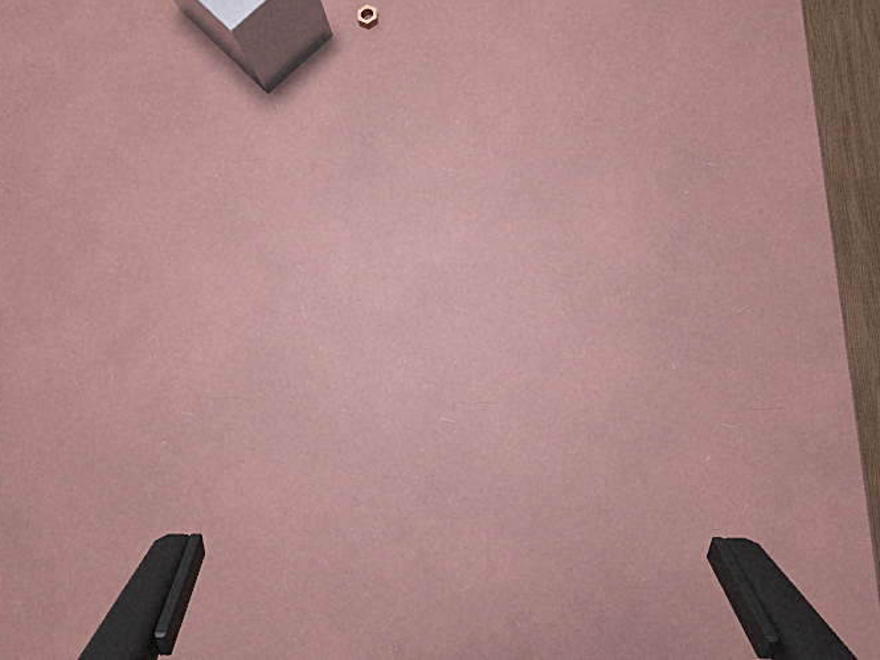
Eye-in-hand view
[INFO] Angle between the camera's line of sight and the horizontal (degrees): 78
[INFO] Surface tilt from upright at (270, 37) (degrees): 0
